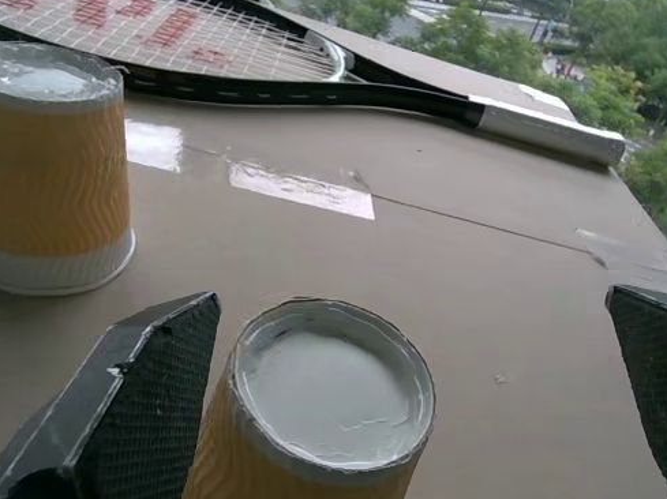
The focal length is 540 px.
| direct distance the spot at pixel 93,198–the spot at pixel 134,413 (centimeters) | 17.7 |
| the spot at pixel 535,286 distance from viewpoint (centimeters) | 31.8 |
| Distance (the spot at pixel 162,286, the spot at pixel 535,286) (centimeters) | 21.1 |
| viewer distance to the spot at pixel 60,18 (centimeters) | 43.4 |
| depth to the spot at pixel 289,469 (centimeters) | 11.5 |
| the spot at pixel 232,406 → the spot at pixel 60,18 length (centimeters) | 42.7 |
| closer: the spot at pixel 134,413 or the spot at pixel 162,286 | spot at pixel 134,413 |
| greater camera distance (the spot at pixel 93,198, the spot at pixel 232,406) | spot at pixel 93,198 |
